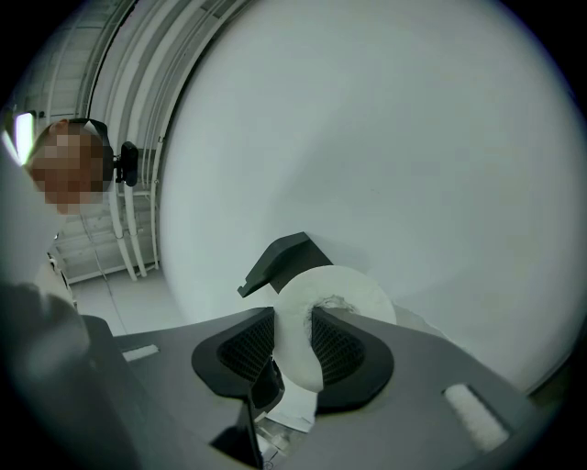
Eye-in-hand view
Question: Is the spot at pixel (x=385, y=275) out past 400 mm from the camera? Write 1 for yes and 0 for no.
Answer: 0

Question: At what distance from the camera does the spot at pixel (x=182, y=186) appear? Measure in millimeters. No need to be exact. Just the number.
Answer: 496

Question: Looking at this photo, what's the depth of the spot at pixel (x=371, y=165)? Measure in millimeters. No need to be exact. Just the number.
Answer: 166

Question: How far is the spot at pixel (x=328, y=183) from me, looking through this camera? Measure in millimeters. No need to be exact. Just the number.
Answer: 202

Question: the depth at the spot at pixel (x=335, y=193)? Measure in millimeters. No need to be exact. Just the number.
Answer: 200

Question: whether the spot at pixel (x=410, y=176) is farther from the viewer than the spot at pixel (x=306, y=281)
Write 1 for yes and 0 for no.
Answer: 1

